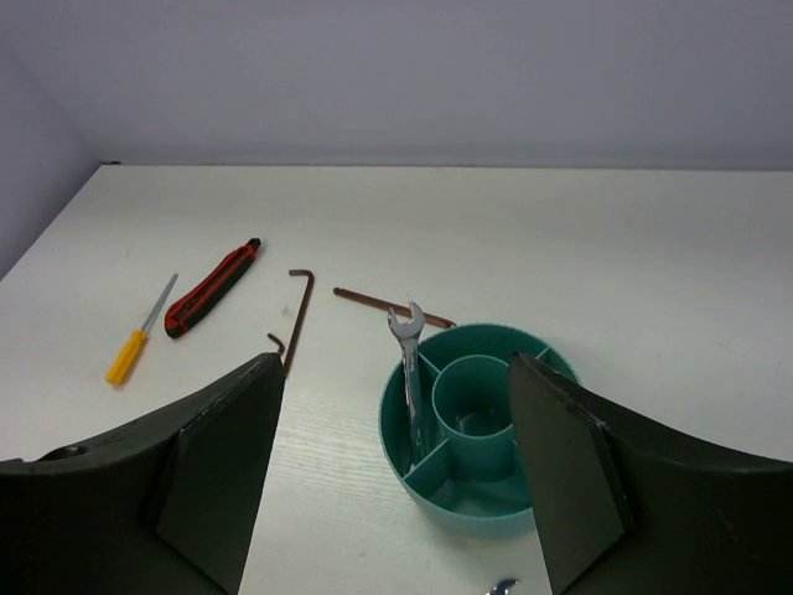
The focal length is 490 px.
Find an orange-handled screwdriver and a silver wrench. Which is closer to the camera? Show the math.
Orange-handled screwdriver: pixel (119, 371), depth ≈ 54.0 cm
Silver wrench: pixel (405, 331), depth ≈ 37.5 cm
Comparison: 37.5 < 54.0
Closer: silver wrench
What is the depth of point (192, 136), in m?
0.77
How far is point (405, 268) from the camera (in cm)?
56.4
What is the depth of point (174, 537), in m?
0.08
